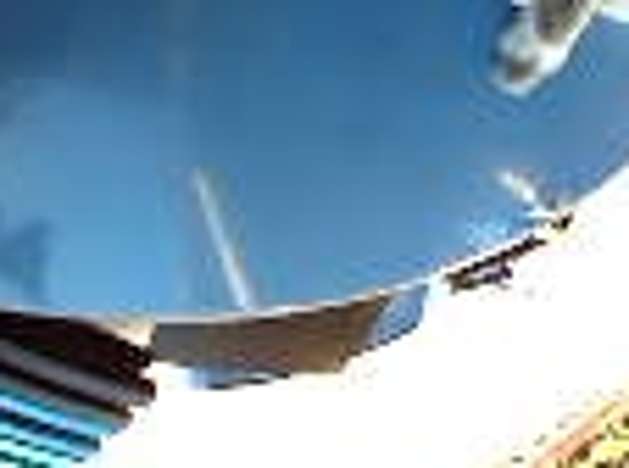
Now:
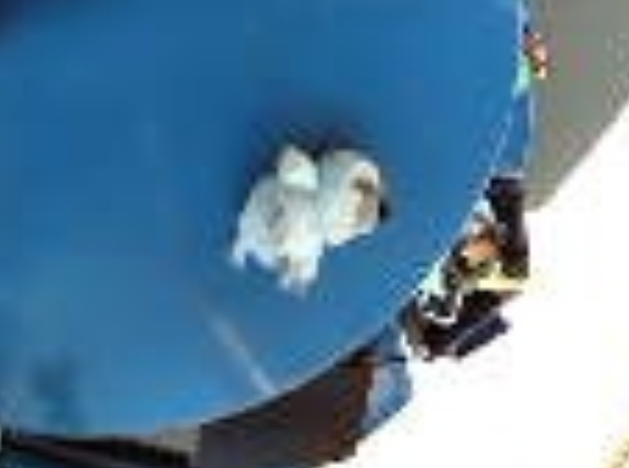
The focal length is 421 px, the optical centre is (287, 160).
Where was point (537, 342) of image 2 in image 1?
[533, 301]
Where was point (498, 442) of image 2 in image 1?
[445, 385]
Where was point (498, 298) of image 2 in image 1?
[530, 242]
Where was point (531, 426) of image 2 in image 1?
[479, 380]
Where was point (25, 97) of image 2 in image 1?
out of view
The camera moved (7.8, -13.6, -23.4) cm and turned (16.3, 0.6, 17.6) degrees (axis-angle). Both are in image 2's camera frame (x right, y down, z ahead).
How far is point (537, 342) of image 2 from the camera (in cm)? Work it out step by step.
In image 1: (533, 301)
Lens distortion: too large to triangulate
Depth by eye ≈ 199.9 cm
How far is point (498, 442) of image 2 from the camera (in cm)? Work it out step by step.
In image 1: (445, 385)
Lens distortion: too large to triangulate
Depth by eye ≈ 190.9 cm
